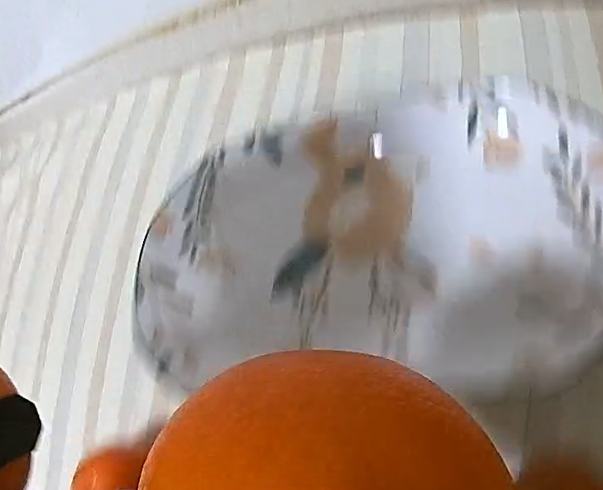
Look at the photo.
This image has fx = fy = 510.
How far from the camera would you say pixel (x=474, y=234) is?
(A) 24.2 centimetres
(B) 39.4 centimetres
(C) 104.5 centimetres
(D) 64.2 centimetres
A
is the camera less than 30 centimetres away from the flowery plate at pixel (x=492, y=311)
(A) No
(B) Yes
B
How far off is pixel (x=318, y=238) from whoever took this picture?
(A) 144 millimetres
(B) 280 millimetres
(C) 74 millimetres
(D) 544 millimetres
B
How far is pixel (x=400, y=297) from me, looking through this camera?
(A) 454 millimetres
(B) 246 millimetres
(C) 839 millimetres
B
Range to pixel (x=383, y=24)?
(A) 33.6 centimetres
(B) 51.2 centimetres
A
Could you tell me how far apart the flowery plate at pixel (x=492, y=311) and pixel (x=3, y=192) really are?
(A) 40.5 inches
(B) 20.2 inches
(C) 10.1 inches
B
